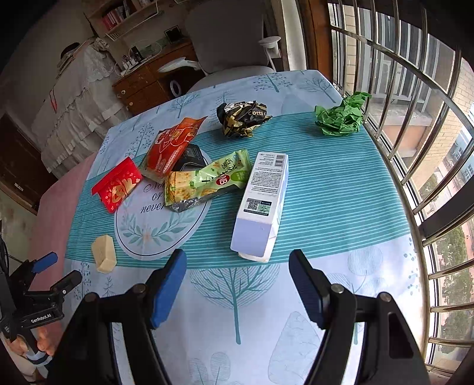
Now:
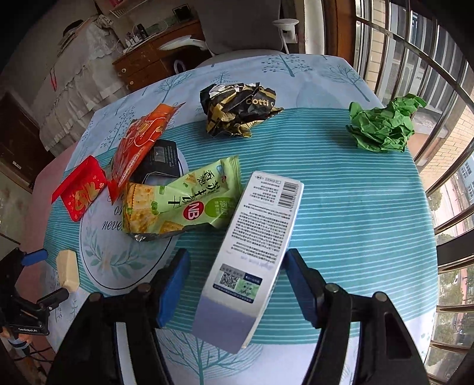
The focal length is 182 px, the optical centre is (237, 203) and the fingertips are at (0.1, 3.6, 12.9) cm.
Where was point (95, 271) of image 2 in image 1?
[135, 246]
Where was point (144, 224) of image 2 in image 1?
[187, 194]
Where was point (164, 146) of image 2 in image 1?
[191, 147]
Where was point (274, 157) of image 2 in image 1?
[269, 148]
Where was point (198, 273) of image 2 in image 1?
[228, 222]
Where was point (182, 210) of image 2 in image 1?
[214, 181]
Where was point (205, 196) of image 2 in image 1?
[228, 172]
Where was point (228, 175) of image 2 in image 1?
[242, 159]
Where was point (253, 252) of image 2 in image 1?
[264, 190]
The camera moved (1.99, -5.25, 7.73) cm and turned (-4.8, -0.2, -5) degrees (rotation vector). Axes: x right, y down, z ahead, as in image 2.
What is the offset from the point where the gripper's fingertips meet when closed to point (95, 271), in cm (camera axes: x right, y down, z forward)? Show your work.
Match in image 1: (135, 246)
Lens distortion: too large to triangulate
Estimated depth ≈ 16.1 cm
Right of the camera ≈ -17.4 cm
Down from the camera ≈ 8.3 cm
From the fingertips = (right, down, depth) - fingertips = (-17.4, 8.3, 16.1) - (0.1, 3.6, 12.9) = (-17.5, 4.7, 3.2) cm
Between the fingers? no
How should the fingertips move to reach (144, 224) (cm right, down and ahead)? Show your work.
Match in image 1: (187, 194)
Lens distortion: significant, but it mostly cancels in the depth
With the camera's turn undone = (187, 194) rotated by (4.8, 0.2, 5) degrees = (189, 174)
Shift in y = 174 - 224 = -50 px
Pixels from centre = 174 - 203 = -29 px
Depth = (focal length · move down - pixels from centre · move ahead) / shift = (182 · (-5.25) - (-29) · 7.73) / (-50) = (-955.5 - (-224.17)) / (-50) = -731.33 / (-50) = 14.6 cm
Right of the camera ≈ -8.3 cm
Down from the camera ≈ 1.9 cm
From the fingertips = (right, down, depth) - fingertips = (-8.3, 1.9, 14.6) - (0.1, 3.6, 12.9) = (-8.4, -1.7, 1.7) cm
Between the fingers? no
